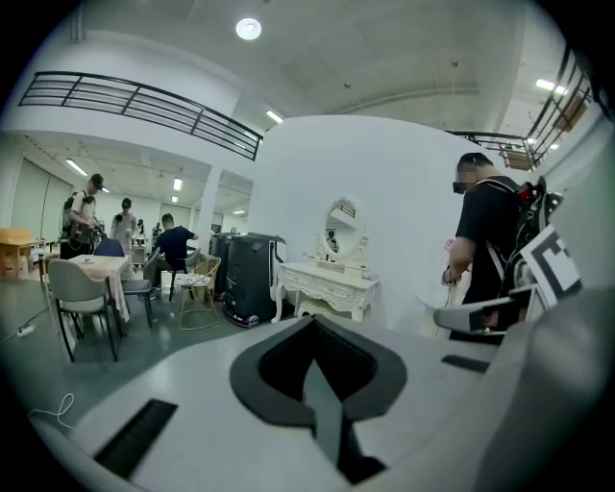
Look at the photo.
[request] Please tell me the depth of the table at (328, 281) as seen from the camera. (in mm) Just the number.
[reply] 1203
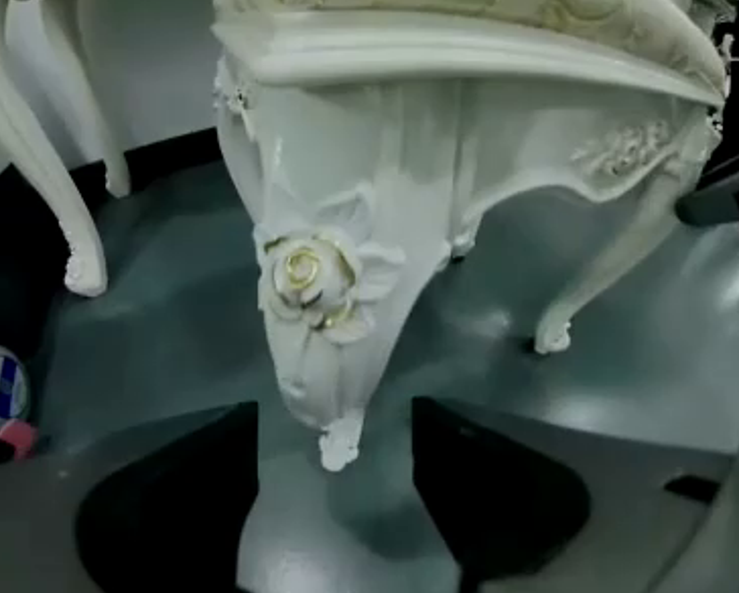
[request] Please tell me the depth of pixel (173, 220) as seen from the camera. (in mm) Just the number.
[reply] 452
